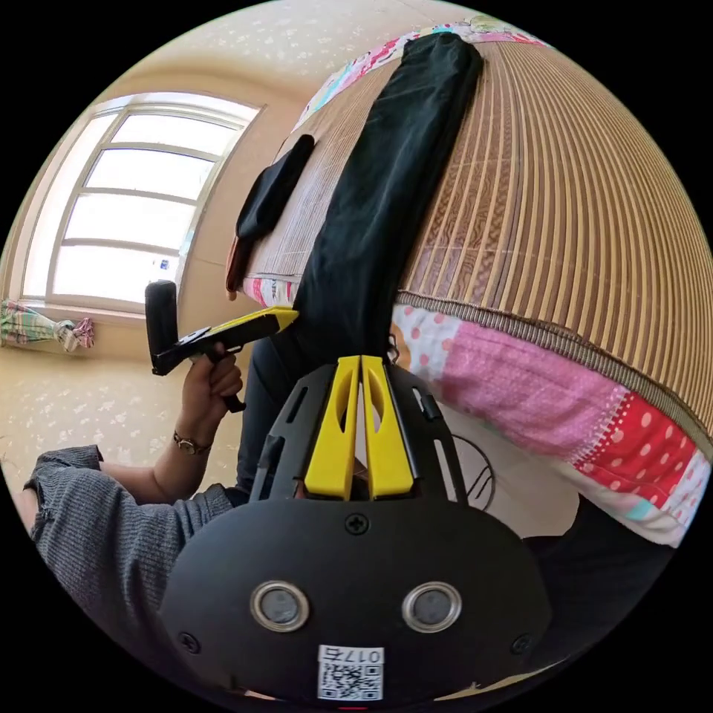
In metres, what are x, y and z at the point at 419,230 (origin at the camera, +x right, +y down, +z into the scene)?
(0.053, -0.113, 0.151)

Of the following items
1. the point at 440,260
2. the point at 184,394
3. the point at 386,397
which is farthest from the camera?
the point at 184,394

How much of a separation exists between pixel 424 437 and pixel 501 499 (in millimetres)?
811

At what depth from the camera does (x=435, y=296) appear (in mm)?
136

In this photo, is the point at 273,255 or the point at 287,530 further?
the point at 273,255

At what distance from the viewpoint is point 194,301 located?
120.9 cm

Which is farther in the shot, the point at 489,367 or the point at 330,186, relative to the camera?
the point at 330,186

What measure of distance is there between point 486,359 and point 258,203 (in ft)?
2.064

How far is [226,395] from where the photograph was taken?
0.243 m

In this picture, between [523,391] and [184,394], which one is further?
[184,394]

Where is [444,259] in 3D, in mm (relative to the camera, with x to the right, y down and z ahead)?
(64, -76, 132)

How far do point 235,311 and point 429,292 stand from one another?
63.86 inches

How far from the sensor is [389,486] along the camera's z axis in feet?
0.192

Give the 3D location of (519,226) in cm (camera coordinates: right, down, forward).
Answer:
(10.3, -8.7, 9.0)

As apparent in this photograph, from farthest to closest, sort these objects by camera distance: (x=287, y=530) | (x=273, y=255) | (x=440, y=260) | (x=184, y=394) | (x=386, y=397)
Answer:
(x=273, y=255) > (x=184, y=394) > (x=440, y=260) > (x=386, y=397) > (x=287, y=530)

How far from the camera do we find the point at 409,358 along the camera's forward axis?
156 mm

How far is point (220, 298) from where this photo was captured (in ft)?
4.258

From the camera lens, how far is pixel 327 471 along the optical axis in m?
0.062

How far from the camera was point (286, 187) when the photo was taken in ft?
1.295

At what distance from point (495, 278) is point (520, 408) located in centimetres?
7.9

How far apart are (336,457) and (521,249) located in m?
0.149

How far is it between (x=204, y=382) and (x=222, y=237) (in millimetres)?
1479

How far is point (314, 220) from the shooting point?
0.280 m
